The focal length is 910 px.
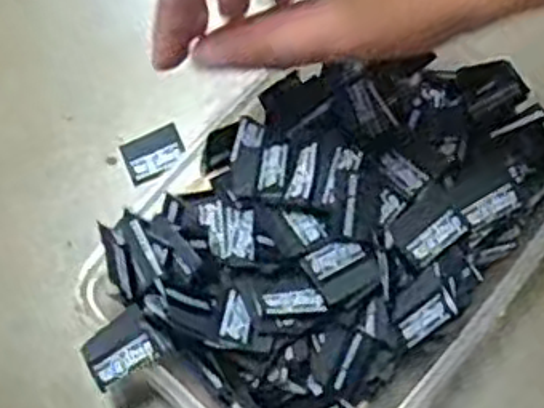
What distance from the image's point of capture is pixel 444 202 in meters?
0.311

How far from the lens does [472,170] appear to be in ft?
1.036

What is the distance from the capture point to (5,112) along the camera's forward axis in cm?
38.4

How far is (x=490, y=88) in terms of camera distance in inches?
12.68

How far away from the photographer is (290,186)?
1.016 ft

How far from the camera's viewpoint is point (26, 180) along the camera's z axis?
37.2cm

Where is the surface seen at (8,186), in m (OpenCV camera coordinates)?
(-0.105, -0.007, 0.372)

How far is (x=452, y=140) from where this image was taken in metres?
0.319

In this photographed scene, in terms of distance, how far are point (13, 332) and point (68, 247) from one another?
0.123 feet

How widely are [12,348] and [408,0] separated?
19.8 cm

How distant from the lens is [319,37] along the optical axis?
0.259 metres

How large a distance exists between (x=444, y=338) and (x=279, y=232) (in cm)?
6.7

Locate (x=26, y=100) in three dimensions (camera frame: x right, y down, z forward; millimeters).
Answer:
(-102, -43, 385)

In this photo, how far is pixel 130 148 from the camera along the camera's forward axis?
0.373 meters

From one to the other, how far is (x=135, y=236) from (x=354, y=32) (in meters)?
0.105

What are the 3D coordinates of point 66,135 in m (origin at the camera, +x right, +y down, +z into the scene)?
(-0.084, -0.028, 0.378)
